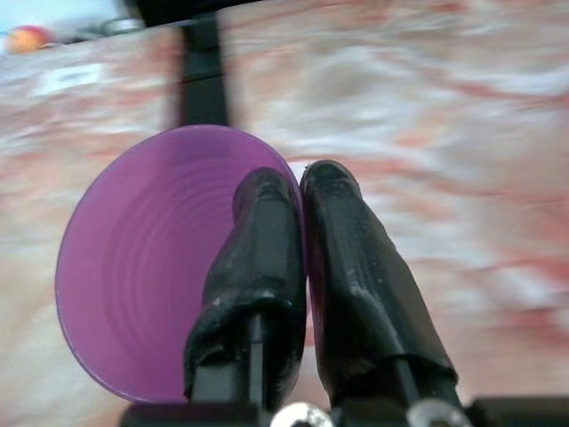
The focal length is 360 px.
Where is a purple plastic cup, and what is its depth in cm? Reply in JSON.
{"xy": [148, 227], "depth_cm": 12.1}
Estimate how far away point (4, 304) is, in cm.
23.5
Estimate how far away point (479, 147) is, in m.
0.282
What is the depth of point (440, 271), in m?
0.206
